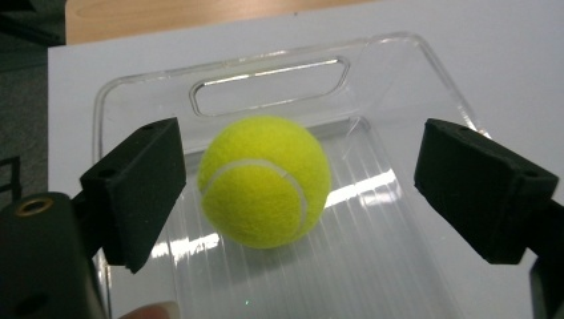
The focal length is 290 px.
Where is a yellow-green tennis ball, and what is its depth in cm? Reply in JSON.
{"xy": [264, 174], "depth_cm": 12.3}
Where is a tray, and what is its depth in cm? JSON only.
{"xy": [361, 88], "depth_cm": 20.9}
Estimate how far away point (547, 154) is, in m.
0.21
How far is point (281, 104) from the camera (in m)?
0.21
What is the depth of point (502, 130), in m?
0.22
